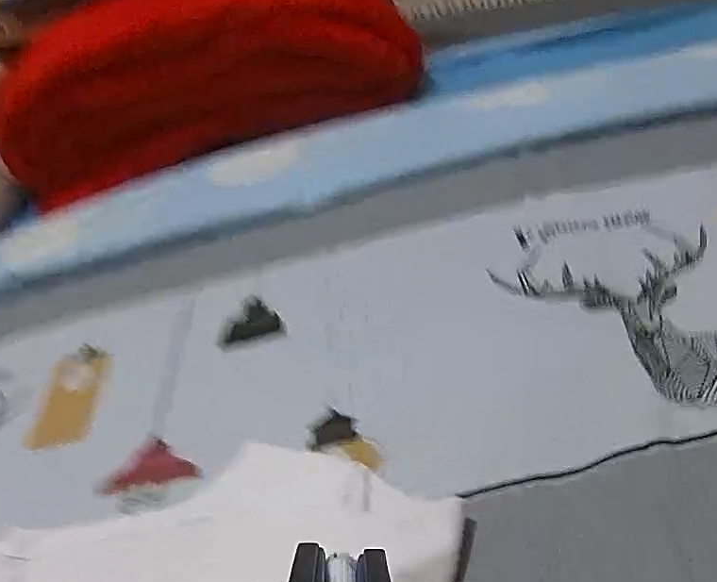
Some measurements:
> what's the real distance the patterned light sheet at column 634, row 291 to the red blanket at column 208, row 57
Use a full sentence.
Between the patterned light sheet at column 634, row 291 and the red blanket at column 208, row 57, the distance is 23.8 inches.
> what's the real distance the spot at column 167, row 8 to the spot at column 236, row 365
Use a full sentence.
Between the spot at column 167, row 8 and the spot at column 236, row 365, the distance is 20.7 inches.
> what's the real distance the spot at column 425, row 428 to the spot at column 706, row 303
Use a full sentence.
Between the spot at column 425, row 428 and the spot at column 706, row 303, the distance is 9.1 inches.
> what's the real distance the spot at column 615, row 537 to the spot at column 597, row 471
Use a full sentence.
Between the spot at column 615, row 537 and the spot at column 597, row 471, the distance is 1.9 inches.
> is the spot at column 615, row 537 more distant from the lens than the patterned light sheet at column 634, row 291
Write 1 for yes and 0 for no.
0
